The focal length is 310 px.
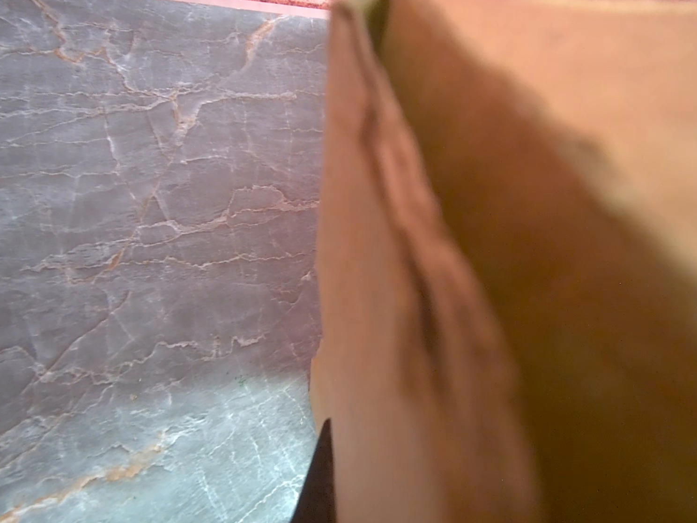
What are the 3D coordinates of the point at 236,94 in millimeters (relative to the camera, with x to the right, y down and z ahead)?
(-70, -98, 195)

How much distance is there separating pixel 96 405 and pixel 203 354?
0.157 feet

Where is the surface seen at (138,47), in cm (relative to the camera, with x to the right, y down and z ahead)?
(-12.9, -12.3, 18.9)

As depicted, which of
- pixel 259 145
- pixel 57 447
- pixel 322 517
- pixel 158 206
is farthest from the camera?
pixel 259 145

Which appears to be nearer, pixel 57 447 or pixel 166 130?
pixel 57 447

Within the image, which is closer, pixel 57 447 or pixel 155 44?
pixel 57 447

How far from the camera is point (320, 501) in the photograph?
0.214 ft

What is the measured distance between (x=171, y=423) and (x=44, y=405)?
0.176 feet

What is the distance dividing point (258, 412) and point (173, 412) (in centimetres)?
3.9

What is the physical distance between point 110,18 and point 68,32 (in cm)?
2.4

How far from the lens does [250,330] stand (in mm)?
163

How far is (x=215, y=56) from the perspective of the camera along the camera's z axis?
19.9cm

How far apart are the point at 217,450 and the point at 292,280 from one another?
0.083 m

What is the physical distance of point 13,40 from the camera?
0.174 m

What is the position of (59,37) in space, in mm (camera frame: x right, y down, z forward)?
(-169, -123, 180)

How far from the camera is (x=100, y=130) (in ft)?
0.564

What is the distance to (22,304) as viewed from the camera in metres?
0.145

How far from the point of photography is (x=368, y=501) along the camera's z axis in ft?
0.213

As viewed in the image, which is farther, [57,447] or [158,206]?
[158,206]

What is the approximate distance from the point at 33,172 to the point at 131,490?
15.3 cm

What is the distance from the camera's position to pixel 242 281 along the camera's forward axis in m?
0.169

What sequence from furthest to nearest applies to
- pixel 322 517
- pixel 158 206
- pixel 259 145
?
pixel 259 145 → pixel 158 206 → pixel 322 517

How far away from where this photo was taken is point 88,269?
0.506 feet
